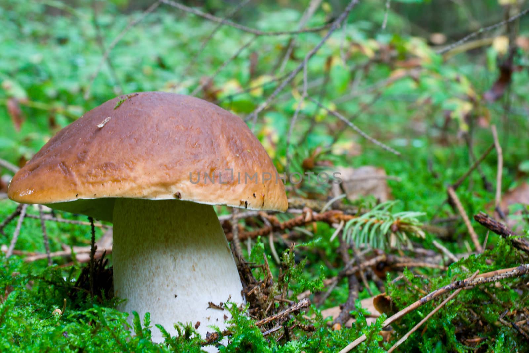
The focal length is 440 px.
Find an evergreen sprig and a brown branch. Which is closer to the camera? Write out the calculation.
Evergreen sprig: pixel (384, 227), depth ~ 28.0 cm
Brown branch: pixel (498, 171), depth ~ 31.8 cm
Depths: 28.0 < 31.8
Answer: evergreen sprig
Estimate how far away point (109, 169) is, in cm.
19.2
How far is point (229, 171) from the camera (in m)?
0.204
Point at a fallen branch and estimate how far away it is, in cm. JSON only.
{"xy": [465, 219], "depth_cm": 30.9}
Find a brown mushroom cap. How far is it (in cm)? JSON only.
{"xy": [152, 159], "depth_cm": 19.4}
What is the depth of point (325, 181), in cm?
36.7
